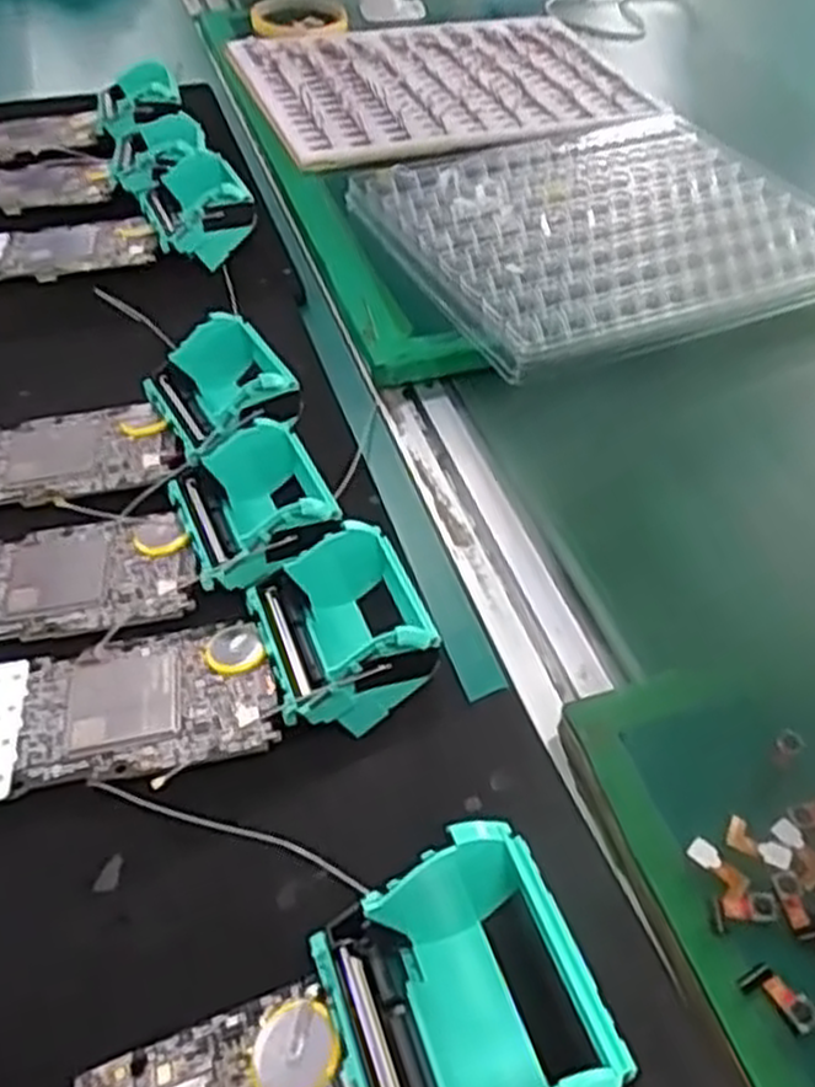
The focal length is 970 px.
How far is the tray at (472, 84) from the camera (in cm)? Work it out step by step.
Opposite edges: (266, 121), (651, 96)
Physical span ≈ 32.9 cm
Span in the image = √((651 − 266)² + (121 − 96)²) = 386 px
Depth = focal length × physical span ÷ span in the image = 970 × 32.9 ÷ 386 = 82.7 cm
